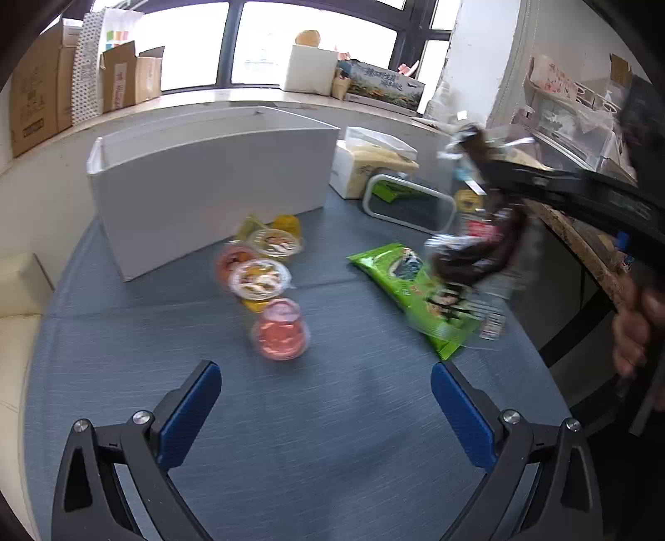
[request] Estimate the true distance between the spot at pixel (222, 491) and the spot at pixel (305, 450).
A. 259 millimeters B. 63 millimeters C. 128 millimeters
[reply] B
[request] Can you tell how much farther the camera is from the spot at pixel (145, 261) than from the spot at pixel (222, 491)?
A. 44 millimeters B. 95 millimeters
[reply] B
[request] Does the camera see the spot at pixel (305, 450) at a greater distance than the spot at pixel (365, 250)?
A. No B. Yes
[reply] A
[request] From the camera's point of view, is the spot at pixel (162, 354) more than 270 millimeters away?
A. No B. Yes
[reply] A
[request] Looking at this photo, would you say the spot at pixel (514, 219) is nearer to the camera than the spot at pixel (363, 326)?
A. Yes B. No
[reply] A
